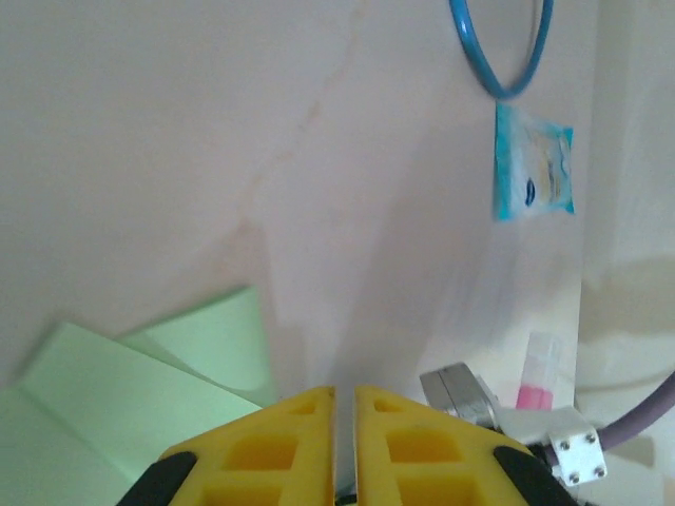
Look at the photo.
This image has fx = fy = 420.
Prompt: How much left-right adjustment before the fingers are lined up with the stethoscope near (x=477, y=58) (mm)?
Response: 91mm right

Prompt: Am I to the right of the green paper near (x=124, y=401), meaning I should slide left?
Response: Yes

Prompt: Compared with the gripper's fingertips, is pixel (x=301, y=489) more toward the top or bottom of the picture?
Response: Bottom

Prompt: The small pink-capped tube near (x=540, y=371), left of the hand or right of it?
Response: Right

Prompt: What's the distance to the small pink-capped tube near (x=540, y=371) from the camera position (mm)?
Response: 416mm

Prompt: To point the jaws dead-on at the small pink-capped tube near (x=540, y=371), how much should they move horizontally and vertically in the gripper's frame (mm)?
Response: 201mm right, 217mm down

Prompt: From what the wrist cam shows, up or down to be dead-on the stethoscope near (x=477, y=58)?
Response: Up

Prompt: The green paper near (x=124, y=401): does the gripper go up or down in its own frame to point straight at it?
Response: Down

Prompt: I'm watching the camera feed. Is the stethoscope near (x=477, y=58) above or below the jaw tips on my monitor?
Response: Above

